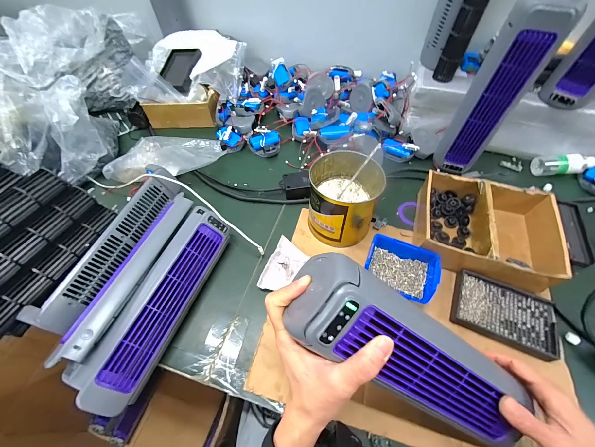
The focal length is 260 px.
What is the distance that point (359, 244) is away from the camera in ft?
1.603

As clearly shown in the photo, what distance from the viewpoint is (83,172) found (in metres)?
0.542

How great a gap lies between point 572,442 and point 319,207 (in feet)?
1.225

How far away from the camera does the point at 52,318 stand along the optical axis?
353 millimetres

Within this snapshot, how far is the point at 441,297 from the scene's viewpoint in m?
0.434

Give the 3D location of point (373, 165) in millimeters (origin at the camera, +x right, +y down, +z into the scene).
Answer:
(129, -98, 444)

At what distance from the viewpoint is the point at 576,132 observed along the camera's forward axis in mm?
547

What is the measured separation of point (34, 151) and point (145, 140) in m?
0.205

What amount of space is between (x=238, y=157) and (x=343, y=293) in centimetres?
50.8

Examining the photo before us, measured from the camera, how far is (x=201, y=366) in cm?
37.5

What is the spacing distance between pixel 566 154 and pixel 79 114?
1009mm

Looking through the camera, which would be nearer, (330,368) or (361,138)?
(330,368)

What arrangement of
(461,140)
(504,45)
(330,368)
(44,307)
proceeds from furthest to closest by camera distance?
1. (461,140)
2. (504,45)
3. (44,307)
4. (330,368)

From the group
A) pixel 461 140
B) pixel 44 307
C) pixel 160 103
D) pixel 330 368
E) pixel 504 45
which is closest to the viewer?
pixel 330 368

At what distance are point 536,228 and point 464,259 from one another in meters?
0.156

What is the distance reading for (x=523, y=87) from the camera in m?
0.425

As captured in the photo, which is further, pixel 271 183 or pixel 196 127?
pixel 196 127

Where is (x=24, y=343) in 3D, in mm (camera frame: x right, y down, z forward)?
(-702, 308, 671)

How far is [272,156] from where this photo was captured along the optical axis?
0.618m

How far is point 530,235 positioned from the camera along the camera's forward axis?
47.7cm

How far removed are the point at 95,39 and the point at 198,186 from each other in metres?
0.466

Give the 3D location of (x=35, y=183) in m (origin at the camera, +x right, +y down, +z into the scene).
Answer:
(-0.382, -0.058, 0.380)

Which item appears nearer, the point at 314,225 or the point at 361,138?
the point at 314,225
